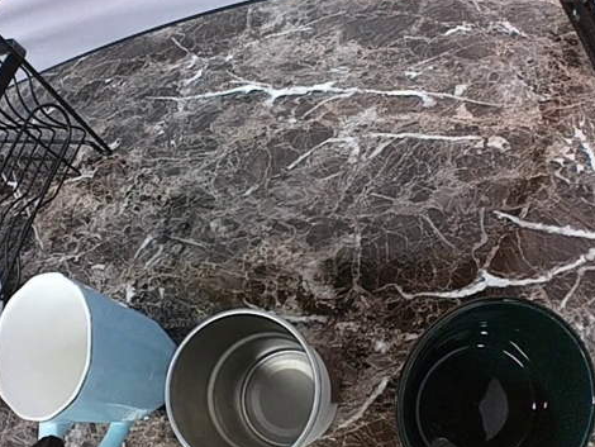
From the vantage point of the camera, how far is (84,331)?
220mm

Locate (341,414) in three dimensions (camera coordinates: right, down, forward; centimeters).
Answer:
(2.9, 11.5, 24.6)

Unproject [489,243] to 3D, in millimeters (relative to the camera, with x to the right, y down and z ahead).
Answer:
(125, 12, 265)

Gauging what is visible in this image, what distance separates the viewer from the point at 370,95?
1.114 ft

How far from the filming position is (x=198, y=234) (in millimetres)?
329

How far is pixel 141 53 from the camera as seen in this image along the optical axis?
460 mm

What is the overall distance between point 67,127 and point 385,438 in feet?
1.41

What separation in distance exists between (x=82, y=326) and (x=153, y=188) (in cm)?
16.9

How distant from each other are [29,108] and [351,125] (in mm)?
440

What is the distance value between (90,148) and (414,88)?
0.32m

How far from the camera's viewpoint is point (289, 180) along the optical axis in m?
0.33

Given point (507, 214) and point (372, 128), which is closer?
point (507, 214)

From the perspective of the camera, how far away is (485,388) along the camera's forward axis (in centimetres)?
22.5

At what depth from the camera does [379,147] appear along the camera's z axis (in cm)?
31.7

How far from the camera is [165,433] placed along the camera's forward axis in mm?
268

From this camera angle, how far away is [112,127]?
416 mm

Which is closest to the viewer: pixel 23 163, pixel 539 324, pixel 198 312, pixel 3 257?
pixel 539 324

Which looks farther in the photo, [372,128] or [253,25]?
[253,25]

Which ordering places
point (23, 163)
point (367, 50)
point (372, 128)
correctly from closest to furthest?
point (372, 128) < point (367, 50) < point (23, 163)

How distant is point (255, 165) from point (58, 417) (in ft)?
0.77

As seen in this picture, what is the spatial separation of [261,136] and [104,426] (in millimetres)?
263

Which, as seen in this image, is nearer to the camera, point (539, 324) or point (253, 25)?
point (539, 324)

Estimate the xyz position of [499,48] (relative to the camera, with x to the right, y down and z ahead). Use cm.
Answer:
(17.5, -14.8, 32.5)
